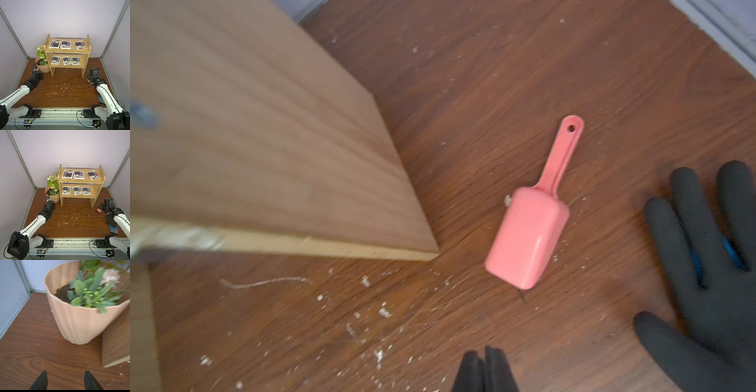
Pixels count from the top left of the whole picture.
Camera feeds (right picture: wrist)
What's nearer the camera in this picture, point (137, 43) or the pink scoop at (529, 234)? Point (137, 43)
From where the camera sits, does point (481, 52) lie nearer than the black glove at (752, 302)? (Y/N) N
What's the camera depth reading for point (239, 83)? 16.7 cm
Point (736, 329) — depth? 17.3 cm
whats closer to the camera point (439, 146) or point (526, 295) Point (526, 295)
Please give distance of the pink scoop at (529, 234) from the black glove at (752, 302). 15.7 cm
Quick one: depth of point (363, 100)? 33.0 cm
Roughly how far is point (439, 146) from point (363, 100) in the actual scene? 9.8 cm
